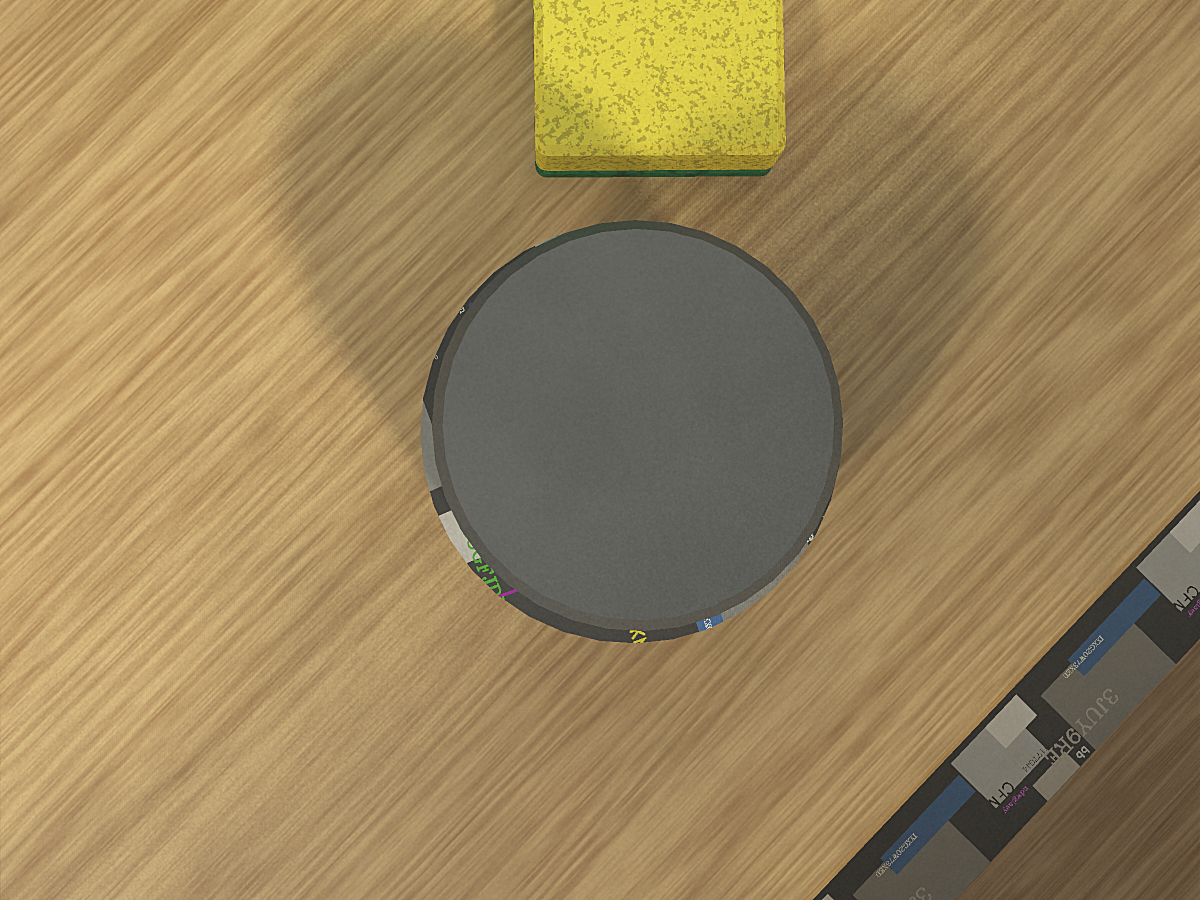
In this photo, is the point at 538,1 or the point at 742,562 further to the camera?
the point at 538,1

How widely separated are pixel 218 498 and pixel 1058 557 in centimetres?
19.9

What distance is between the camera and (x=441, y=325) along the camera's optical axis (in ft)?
1.267

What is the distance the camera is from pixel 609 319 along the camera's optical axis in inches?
11.51

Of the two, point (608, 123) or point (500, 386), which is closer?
point (500, 386)

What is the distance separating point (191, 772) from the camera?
37.8 cm

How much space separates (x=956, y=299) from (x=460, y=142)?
0.124 metres

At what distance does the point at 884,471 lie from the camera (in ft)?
1.276

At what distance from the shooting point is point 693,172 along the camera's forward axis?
38.6 cm

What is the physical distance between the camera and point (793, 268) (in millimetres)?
391

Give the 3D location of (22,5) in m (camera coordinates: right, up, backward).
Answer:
(-0.137, 0.105, -0.386)

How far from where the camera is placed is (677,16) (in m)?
0.368

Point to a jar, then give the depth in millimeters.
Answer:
[632, 431], 291 millimeters

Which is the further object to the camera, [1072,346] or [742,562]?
[1072,346]

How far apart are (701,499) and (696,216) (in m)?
0.119

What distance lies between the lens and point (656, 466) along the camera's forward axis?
0.291m

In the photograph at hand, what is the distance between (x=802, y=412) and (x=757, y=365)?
0.012 metres

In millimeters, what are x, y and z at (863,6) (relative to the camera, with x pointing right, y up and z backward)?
(64, 107, -395)
